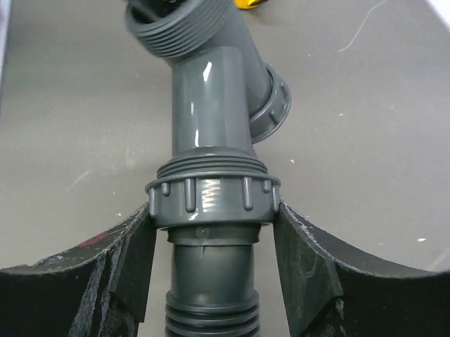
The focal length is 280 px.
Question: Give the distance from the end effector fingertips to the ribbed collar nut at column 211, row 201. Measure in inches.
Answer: About 1.3in.

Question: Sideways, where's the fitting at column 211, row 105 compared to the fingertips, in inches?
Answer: 0.1in left, approximately.

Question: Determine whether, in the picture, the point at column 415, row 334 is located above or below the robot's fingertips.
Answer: The point at column 415, row 334 appears below the robot's fingertips in the picture.

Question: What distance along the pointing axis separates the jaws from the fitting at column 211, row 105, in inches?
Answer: Roughly 1.2in.

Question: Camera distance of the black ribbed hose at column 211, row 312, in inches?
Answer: That's 4.4in.

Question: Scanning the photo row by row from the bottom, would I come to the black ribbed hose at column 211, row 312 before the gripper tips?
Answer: Yes.

